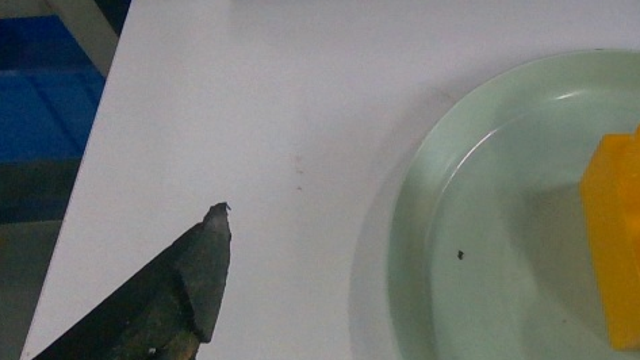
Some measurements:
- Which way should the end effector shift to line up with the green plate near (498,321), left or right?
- I'd say right.
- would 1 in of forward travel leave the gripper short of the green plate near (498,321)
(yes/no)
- yes
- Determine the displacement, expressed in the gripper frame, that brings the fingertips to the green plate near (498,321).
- You'd move 1.0 in to the right, 3.3 in down and 2.0 in forward.
